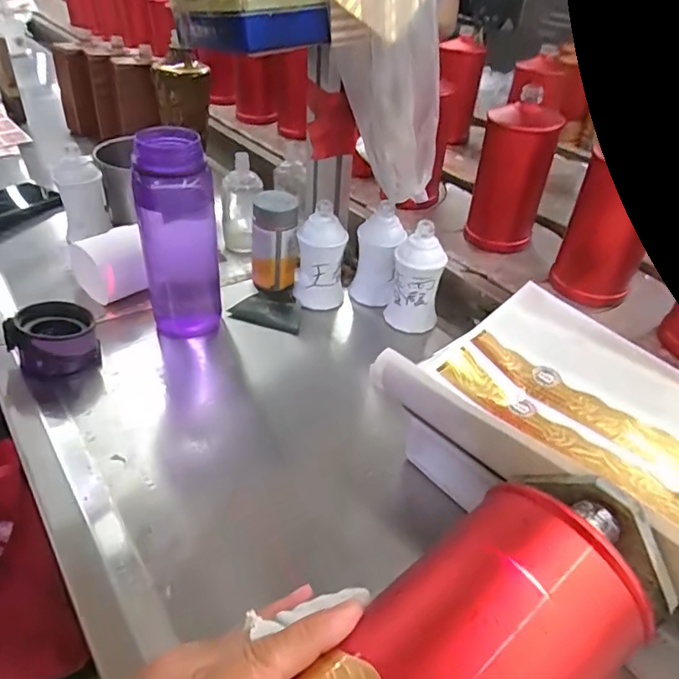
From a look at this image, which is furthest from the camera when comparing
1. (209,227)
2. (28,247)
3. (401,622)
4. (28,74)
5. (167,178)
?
(28,74)

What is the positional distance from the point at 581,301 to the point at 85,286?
0.579 m

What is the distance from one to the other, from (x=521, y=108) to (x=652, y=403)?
37.2 cm

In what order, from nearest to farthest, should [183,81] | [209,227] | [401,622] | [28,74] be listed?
[401,622]
[209,227]
[183,81]
[28,74]

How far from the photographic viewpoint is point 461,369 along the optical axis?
436 mm

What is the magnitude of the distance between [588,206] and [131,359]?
0.531m

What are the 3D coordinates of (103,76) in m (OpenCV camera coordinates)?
(-0.421, -0.469, 0.928)

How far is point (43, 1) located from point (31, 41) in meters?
1.000

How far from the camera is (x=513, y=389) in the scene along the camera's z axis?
44.0 centimetres

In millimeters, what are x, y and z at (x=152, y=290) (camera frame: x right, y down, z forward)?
(-216, -57, 602)

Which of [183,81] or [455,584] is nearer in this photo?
[455,584]

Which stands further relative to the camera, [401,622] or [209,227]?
[209,227]

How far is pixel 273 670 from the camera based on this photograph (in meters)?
0.204

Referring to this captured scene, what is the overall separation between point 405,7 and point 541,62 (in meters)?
0.518

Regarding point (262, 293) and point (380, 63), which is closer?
point (380, 63)

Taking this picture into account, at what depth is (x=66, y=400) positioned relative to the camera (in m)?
0.478

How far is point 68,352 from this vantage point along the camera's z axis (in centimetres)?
47.0

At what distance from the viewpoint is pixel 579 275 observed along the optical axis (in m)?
0.613

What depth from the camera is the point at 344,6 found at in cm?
44.6

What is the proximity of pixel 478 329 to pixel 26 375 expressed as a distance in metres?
0.414

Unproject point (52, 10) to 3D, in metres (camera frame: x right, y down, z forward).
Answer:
(-1.245, -1.426, 2.253)

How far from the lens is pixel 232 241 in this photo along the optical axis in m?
0.696

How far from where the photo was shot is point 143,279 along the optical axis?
59.8 centimetres
